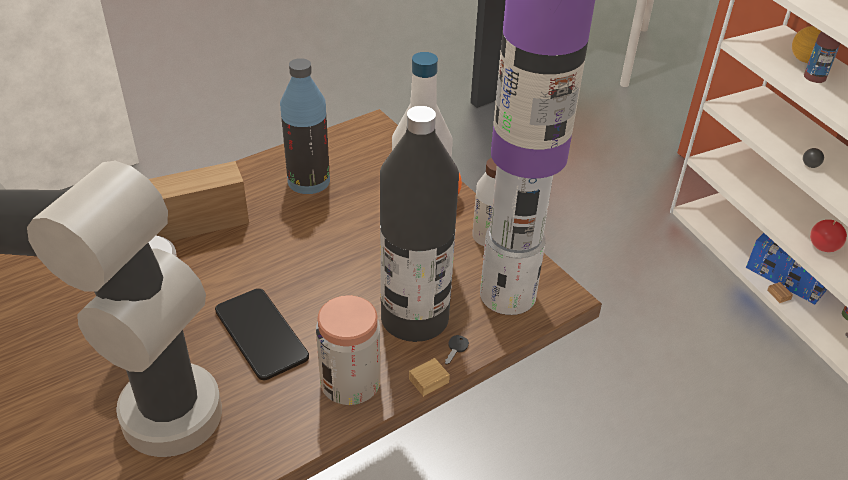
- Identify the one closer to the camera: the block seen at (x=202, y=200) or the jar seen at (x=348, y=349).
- The jar is closer to the camera.
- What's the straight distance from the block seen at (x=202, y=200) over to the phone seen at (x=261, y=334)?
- Estimated: 22.6cm.
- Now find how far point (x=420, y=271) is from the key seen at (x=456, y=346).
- roughly 12.9cm
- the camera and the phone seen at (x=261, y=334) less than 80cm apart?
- no
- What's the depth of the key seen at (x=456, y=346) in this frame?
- I'd estimate 108.7cm.
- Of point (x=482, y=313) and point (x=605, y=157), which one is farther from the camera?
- Point (x=605, y=157) is the farther one.
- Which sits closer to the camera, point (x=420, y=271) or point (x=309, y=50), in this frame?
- point (x=420, y=271)
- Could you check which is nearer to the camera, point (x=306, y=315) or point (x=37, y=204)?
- Point (x=37, y=204).
